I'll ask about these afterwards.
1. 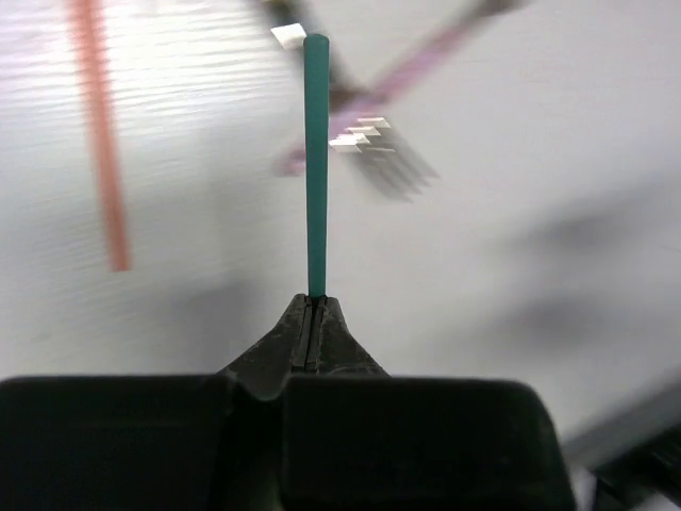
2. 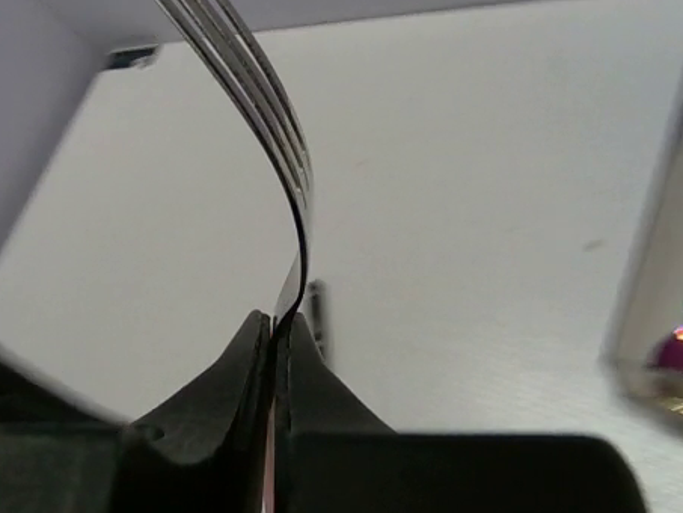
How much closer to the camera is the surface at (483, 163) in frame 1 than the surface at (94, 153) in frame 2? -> 0.477 m.
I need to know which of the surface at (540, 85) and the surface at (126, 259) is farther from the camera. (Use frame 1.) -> The surface at (540, 85).
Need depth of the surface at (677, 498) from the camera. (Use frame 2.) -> Around 0.315 m.
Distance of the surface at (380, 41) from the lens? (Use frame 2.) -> Around 0.580 m.
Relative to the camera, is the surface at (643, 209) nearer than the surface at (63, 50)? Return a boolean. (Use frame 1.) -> False
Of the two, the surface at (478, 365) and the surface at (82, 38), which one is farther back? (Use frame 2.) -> The surface at (82, 38).
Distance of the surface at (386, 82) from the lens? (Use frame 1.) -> Around 0.228 m.
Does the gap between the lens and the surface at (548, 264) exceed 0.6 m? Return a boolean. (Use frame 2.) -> False
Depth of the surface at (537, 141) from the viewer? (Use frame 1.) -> Around 0.286 m.
